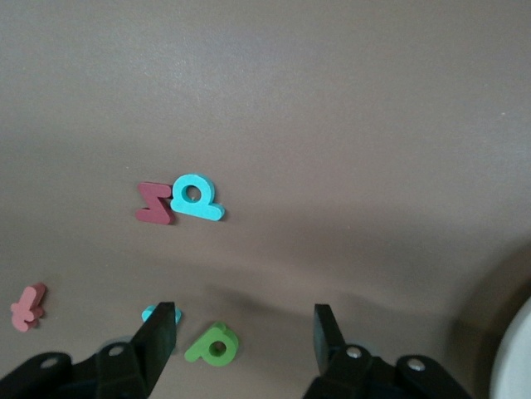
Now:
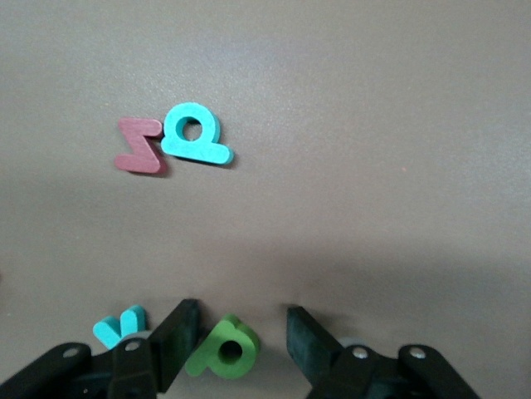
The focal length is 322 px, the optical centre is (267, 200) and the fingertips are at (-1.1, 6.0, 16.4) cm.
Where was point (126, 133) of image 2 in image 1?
[144, 194]
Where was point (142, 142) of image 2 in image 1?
[156, 201]
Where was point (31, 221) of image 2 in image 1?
[70, 252]
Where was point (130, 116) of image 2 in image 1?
[147, 181]
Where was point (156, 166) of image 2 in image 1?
[167, 219]
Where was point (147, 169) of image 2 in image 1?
[160, 221]
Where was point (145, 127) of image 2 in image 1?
[158, 191]
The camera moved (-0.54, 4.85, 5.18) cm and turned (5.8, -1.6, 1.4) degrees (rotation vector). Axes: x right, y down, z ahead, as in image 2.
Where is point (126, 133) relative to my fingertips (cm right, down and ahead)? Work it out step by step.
In image 1: (144, 194)
Lens distortion: small
Without the rotation = (144, 194) rotated by (-5.8, 1.6, -1.4) degrees = (154, 229)
Shift in y = 229 - 133 = 96 px
Pixels from centre = 229 - 200 = 29 px
Depth = (focal length * move down - pixels from centre * move ahead) / shift = (322 * 4.85 - 29 * 5.18) / 96 = (1561.7 - 150.22) / 96 = 1411.48 / 96 = 14.7 cm
Right of the camera = (x - centre x) * depth / focal length = (126 - 267) * 14.7 / 322 = -6.4 cm
Down from the camera = (y - centre y) * depth / focal length = (133 - 200) * 14.7 / 322 = -3.1 cm
Offset = (right, down, depth) - fingertips = (-6.4, -3.1, 14.7) - (-1.1, 6.0, 16.4) = (-5.3, -9.1, -1.7) cm
Is that point where the fingertips would close? no
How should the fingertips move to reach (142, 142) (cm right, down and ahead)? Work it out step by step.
In image 1: (156, 201)
Lens distortion: small
Without the rotation = (156, 201) rotated by (-5.8, 1.6, -1.4) degrees = (166, 236)
Shift in y = 236 - 142 = 94 px
Pixels from centre = 236 - 200 = 36 px
Depth = (focal length * move down - pixels from centre * move ahead) / shift = (322 * 4.85 - 36 * 5.18) / 94 = (1561.7 - 186.48) / 94 = 1375.22 / 94 = 14.6 cm
Right of the camera = (x - centre x) * depth / focal length = (142 - 267) * 14.6 / 322 = -5.7 cm
Down from the camera = (y - centre y) * depth / focal length = (142 - 200) * 14.6 / 322 = -2.6 cm
Offset = (right, down, depth) - fingertips = (-5.7, -2.6, 14.6) - (-1.1, 6.0, 16.4) = (-4.6, -8.6, -1.8) cm
Is that point where the fingertips would close? no
